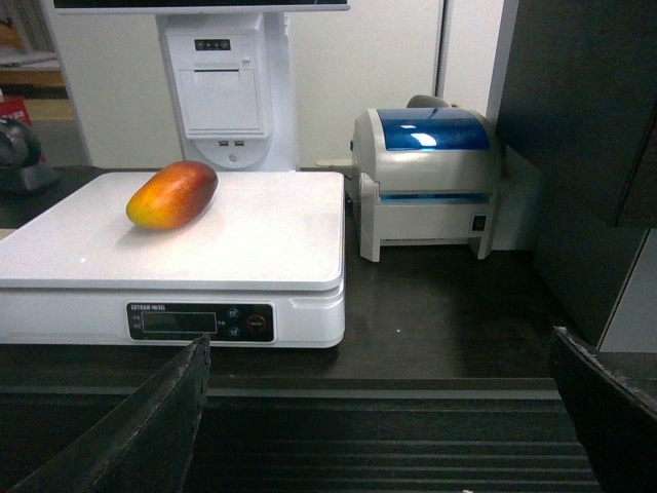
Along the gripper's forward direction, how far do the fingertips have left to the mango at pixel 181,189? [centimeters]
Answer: 32.0
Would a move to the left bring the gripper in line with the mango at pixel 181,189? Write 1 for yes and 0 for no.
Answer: 1
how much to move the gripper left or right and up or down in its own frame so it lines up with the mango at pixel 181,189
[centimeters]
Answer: left: 17.3; down: 8.3
